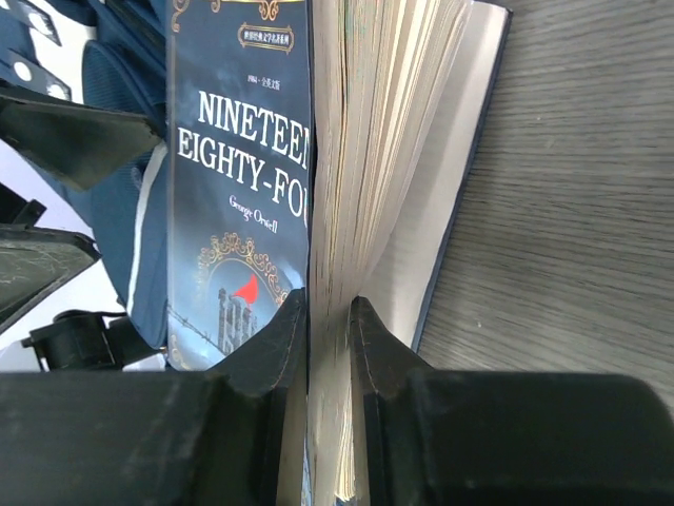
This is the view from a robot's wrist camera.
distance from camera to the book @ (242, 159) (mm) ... 162
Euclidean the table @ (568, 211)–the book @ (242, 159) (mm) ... 119
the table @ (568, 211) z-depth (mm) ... 134
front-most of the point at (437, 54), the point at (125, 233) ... point at (437, 54)
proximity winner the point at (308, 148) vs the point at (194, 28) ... point at (308, 148)
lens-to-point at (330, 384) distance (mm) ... 135
